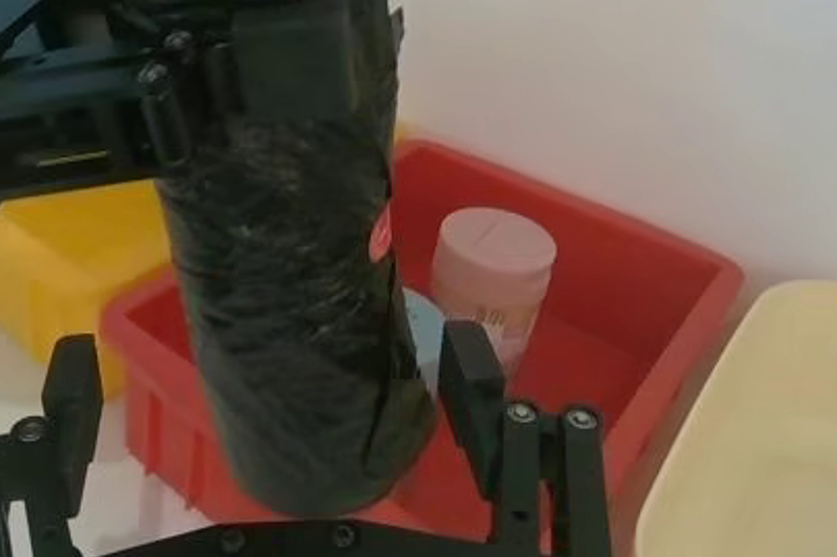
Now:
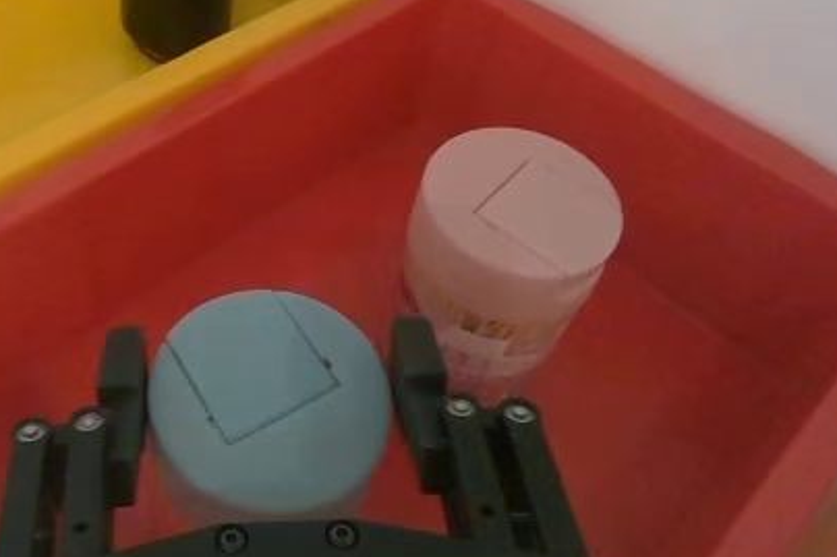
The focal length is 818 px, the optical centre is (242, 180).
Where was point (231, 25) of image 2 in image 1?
hidden
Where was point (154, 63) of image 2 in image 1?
hidden
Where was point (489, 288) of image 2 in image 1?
[491, 284]
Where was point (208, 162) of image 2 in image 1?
hidden
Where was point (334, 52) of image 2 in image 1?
hidden
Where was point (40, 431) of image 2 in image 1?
on the gripper
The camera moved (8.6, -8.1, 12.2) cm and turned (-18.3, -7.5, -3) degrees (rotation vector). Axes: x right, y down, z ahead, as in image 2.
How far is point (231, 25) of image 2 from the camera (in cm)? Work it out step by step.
Match in image 1: hidden, so can't triangulate
Depth by eye ≈ 35.2 cm
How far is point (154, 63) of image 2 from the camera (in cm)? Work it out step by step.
Match in image 1: hidden, so can't triangulate
Depth by eye ≈ 34.7 cm
